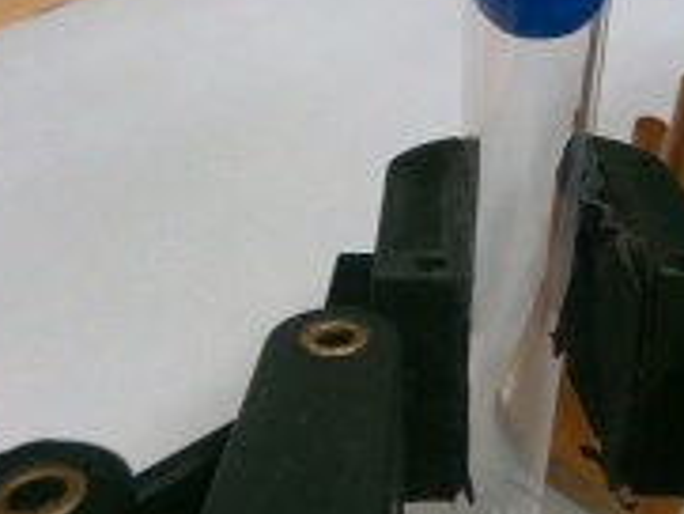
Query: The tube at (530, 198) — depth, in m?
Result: 0.075 m
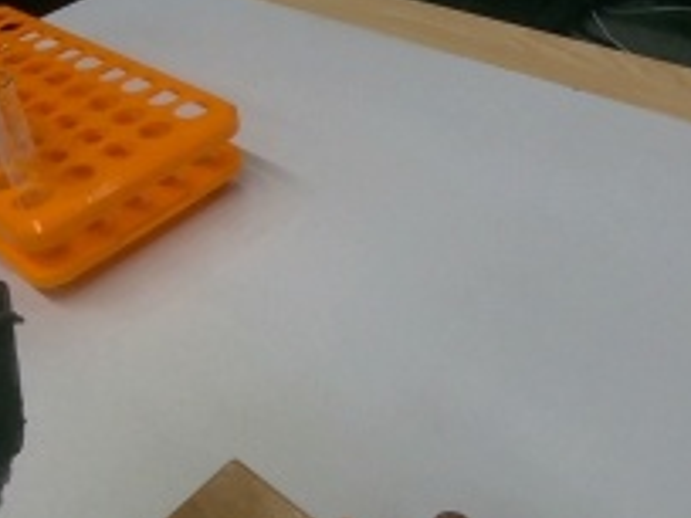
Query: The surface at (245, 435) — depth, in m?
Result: 0.268 m
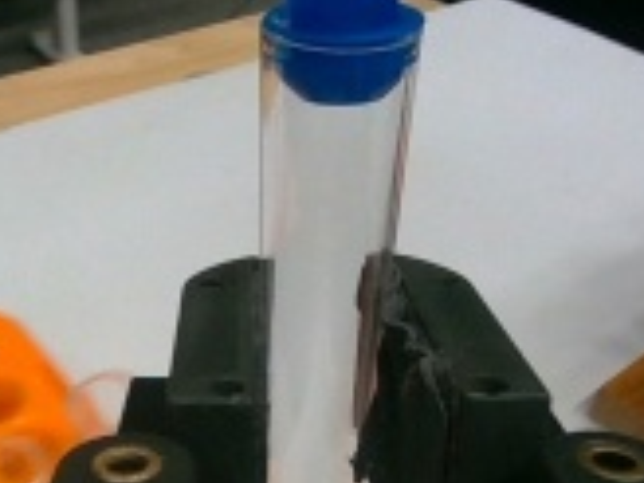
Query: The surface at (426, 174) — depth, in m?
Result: 0.442 m
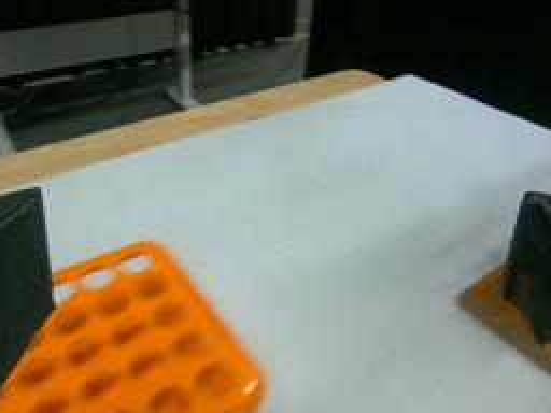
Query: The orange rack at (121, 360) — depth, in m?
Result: 0.217 m
